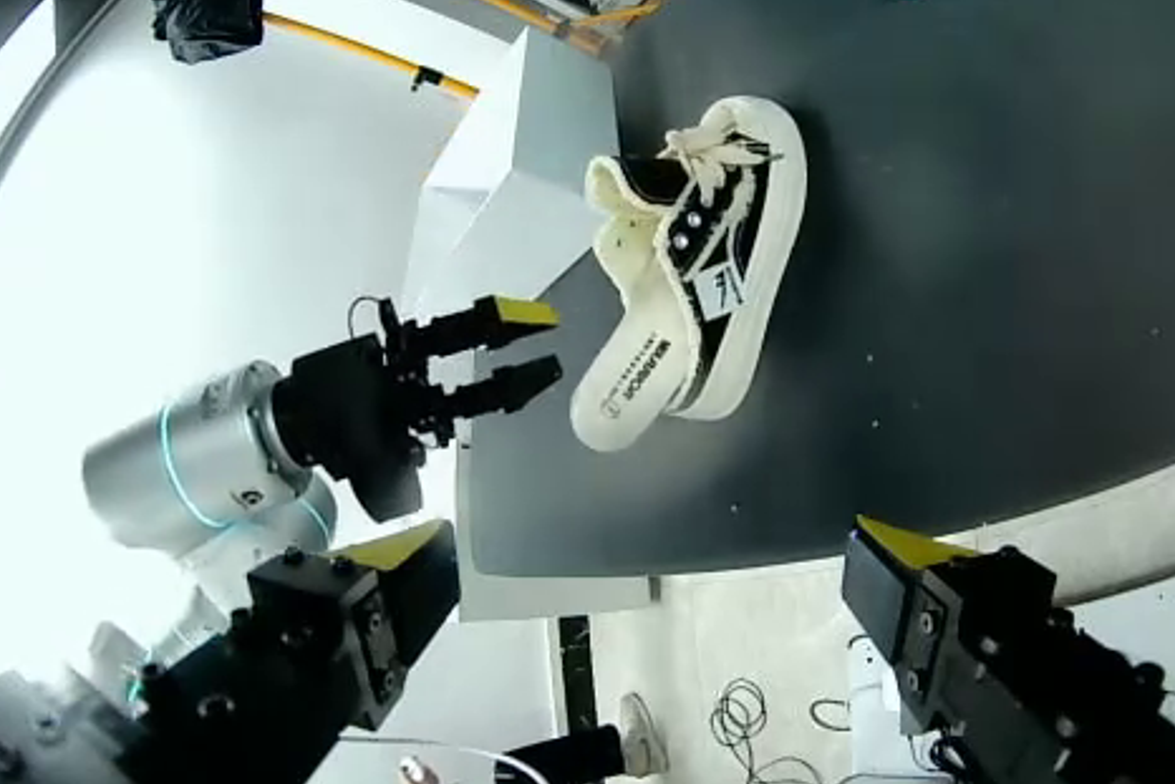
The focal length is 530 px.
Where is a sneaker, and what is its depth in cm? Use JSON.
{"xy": [697, 235], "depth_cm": 33.5}
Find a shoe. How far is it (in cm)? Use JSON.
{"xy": [641, 739], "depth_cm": 124.3}
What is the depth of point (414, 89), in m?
1.335
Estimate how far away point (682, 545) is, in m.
0.401
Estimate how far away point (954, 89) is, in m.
0.289
